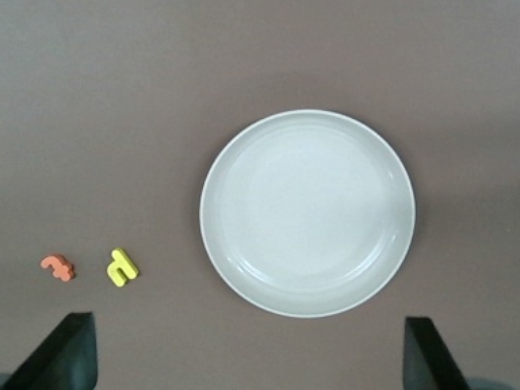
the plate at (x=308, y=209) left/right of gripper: right
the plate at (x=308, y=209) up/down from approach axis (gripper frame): down 1.9 inches
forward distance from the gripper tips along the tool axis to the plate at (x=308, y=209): 13.2 inches
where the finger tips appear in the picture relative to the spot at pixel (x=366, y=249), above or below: below
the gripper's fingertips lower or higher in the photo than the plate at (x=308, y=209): lower
